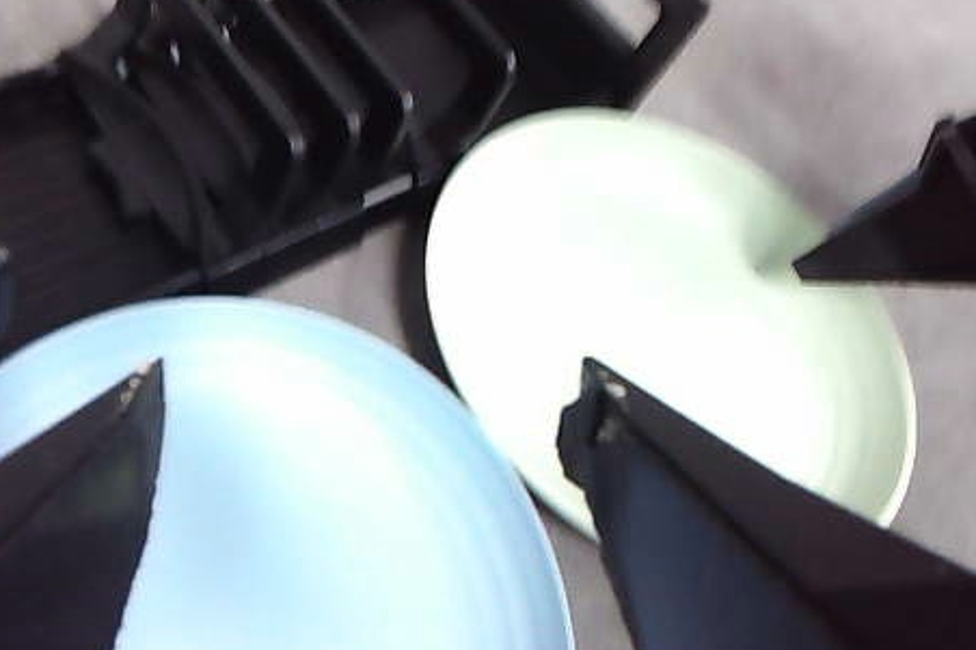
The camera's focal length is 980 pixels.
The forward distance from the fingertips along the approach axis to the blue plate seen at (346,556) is 0.15m.
